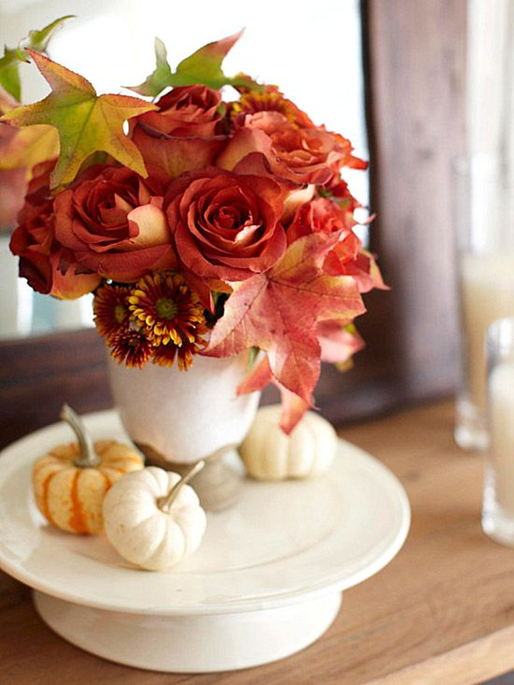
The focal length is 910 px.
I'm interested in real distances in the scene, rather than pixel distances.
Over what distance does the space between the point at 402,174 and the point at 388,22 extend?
17 centimetres

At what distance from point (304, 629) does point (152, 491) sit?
159 millimetres

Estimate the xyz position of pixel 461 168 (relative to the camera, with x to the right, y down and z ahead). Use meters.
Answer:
(0.23, -0.19, 1.00)

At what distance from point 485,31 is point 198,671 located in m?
0.92

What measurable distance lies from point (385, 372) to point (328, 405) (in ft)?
0.30

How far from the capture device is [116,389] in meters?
0.74

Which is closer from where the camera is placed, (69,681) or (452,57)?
(69,681)

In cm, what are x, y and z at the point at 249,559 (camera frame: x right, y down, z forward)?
(-1, 17, 71)

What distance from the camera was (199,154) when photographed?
0.63 meters

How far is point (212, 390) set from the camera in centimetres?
71

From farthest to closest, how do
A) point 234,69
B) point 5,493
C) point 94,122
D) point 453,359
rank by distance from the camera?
point 453,359 > point 234,69 > point 5,493 > point 94,122

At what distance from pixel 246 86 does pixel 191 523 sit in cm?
33

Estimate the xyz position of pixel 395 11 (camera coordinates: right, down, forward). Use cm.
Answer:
(15, -36, 100)

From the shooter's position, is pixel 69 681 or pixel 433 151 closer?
pixel 69 681

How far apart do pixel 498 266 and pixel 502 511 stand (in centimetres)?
29

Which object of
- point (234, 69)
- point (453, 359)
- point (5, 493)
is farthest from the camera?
point (453, 359)

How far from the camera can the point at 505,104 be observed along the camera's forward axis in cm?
123

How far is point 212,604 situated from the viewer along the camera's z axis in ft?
2.04

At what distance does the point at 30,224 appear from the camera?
26.1 inches

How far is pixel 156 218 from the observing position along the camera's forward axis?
0.61 m

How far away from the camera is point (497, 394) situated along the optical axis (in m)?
0.83

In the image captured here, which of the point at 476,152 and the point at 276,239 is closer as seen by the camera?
the point at 276,239

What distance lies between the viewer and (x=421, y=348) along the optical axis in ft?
3.65
